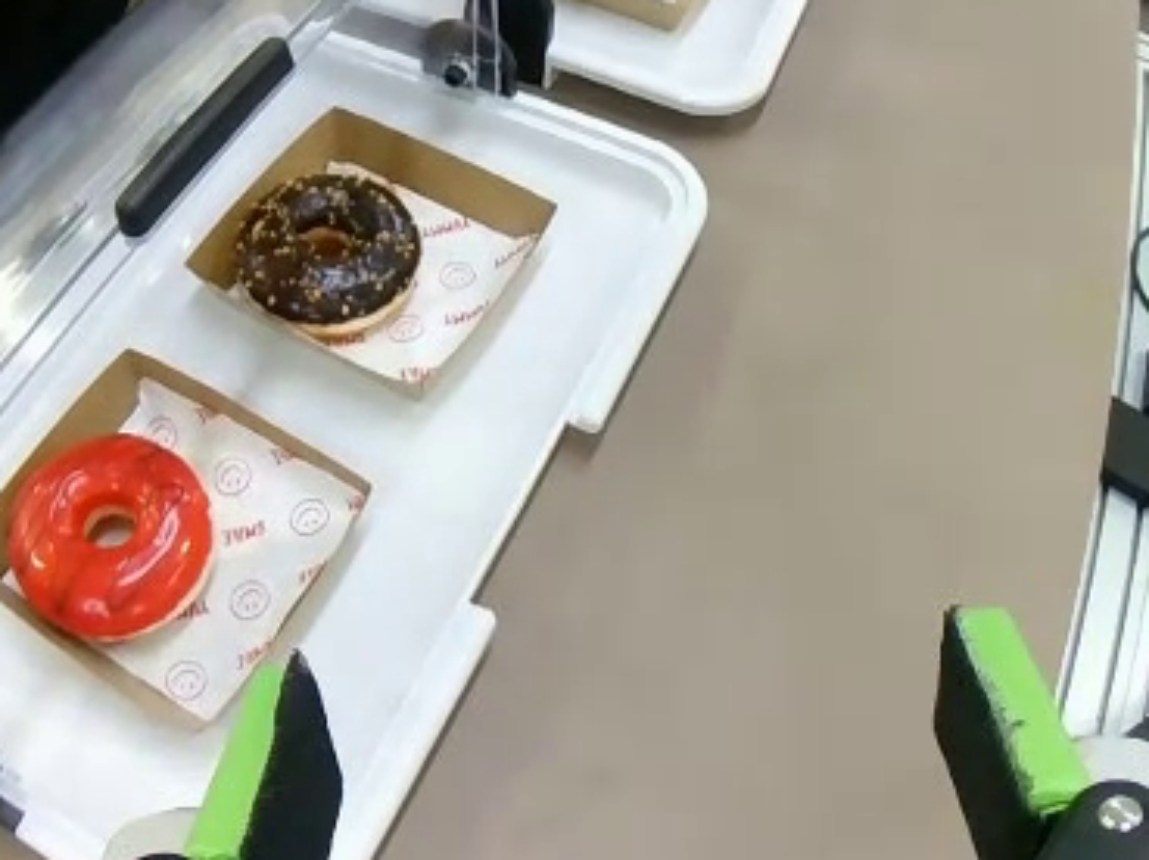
Sliding the red donut @ <110, 531> over to the chocolate donut @ <325, 247> would move it in the image in this vertical direction: up.
To reach the red donut @ <110, 531>, the chocolate donut @ <325, 247> would have to move horizontally in the image, toward the left.
